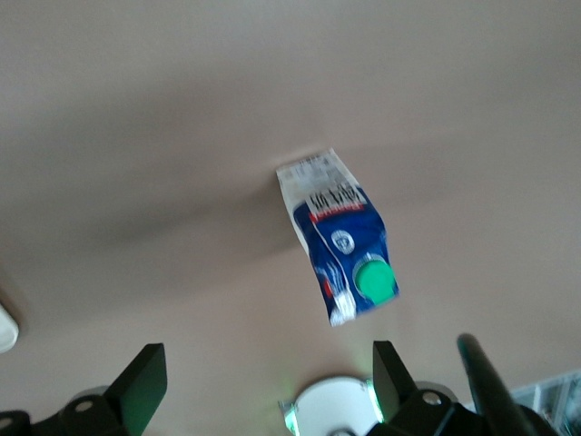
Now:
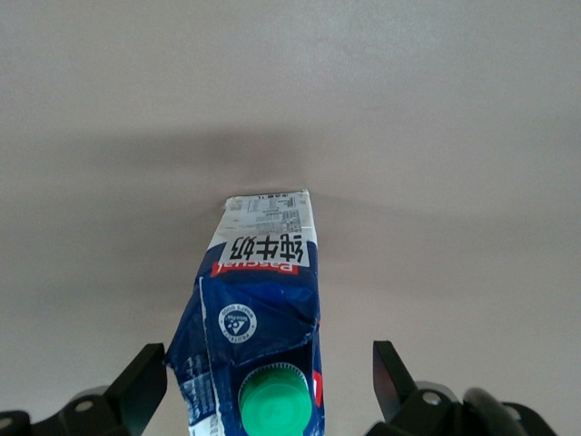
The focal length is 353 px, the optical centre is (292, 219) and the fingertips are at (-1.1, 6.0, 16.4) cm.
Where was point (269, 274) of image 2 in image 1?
[348, 212]
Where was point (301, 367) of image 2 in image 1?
[382, 255]
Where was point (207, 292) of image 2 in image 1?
[321, 231]
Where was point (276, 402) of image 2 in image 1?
[376, 276]
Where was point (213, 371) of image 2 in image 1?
[343, 269]
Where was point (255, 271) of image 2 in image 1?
[339, 213]
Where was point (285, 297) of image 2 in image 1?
[363, 221]
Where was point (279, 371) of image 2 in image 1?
[372, 260]
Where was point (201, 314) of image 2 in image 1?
[323, 243]
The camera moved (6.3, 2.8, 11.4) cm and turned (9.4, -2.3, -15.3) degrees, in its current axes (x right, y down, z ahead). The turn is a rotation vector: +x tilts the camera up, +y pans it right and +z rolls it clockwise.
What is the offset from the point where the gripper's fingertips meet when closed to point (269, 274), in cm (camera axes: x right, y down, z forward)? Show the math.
Match in image 1: (348, 212)
Lens distortion: small
Corrected for the turn = (348, 212) rotated by (-9.4, 2.3, 15.3) degrees = (355, 287)
Disparity in x = 355 - 269 = 86 px
Pixels from centre = 355 - 292 = 63 px
Depth = (focal length * move right - pixels from centre * move ahead) / disparity = (353 * 6.3 - 63 * 11.4) / 86 = (2223.9 - 718.2) / 86 = 1505.7 / 86 = 17.5 cm
Right of the camera = (x - centre x) * depth / focal length = (269 - 292) * 17.5 / 353 = -1.1 cm
Down from the camera = (y - centre y) * depth / focal length = (274 - 219) * 17.5 / 353 = 2.7 cm
Offset = (right, down, depth) - fingertips = (-1.1, 2.7, 17.5) - (-1.1, 6.0, 16.4) = (0.0, -3.3, 1.1) cm
Between the fingers? no
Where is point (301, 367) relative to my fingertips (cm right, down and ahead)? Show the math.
Match in image 1: (382, 255)
Lens distortion: small
Corrected for the turn = (382, 255) rotated by (-9.4, 2.3, 15.3) degrees = (379, 341)
Disparity in x = 379 - 301 = 78 px
Pixels from centre = 379 - 292 = 87 px
Depth = (focal length * move right - pixels from centre * move ahead) / disparity = (353 * 6.3 - 87 * 11.4) / 78 = (2223.9 - 991.8) / 78 = 1232.1 / 78 = 15.8 cm
Right of the camera = (x - centre x) * depth / focal length = (301 - 292) * 15.8 / 353 = 0.4 cm
Down from the camera = (y - centre y) * depth / focal length = (367 - 219) * 15.8 / 353 = 6.6 cm
Offset = (right, down, depth) - fingertips = (0.4, 6.6, 15.8) - (-1.1, 6.0, 16.4) = (1.5, 0.6, -0.6) cm
Between the fingers? yes
